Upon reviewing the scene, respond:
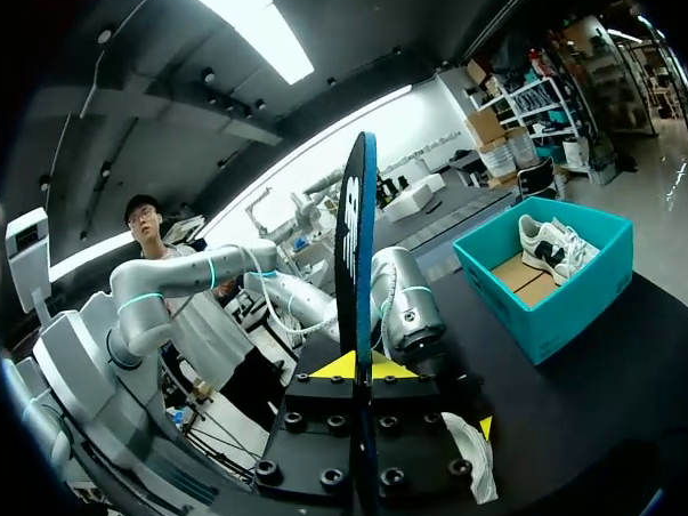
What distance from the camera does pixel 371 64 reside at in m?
3.629

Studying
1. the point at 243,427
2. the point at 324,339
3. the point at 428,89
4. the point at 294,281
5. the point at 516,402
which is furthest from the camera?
the point at 428,89

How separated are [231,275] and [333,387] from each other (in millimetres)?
590

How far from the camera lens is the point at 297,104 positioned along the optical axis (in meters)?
3.997

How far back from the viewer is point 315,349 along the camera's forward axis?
838mm

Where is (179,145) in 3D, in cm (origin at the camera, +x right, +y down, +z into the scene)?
(-268.5, -180.1, 288.1)

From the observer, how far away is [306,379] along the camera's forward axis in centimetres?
8.2

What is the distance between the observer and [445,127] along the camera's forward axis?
12.418 feet

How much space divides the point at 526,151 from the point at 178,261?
9.984 feet

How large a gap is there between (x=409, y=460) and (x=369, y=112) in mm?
4843

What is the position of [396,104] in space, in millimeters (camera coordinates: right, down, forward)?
(934, -2946, 3830)

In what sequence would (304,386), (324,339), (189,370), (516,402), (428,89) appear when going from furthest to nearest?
(428,89) > (189,370) > (324,339) > (516,402) > (304,386)

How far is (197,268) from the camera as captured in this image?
0.496 metres

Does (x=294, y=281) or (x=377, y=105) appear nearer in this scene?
(x=294, y=281)

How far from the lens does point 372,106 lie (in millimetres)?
3863

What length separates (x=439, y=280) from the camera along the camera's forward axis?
75.0cm

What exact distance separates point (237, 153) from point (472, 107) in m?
4.946

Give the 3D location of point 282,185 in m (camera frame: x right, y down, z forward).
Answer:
(-1.258, -1.457, 4.589)

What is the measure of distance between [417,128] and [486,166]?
2.197 metres

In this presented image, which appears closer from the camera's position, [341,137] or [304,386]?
[304,386]

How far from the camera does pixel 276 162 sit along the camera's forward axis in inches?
175.02

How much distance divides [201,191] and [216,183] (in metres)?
0.517

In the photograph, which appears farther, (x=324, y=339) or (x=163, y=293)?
(x=324, y=339)
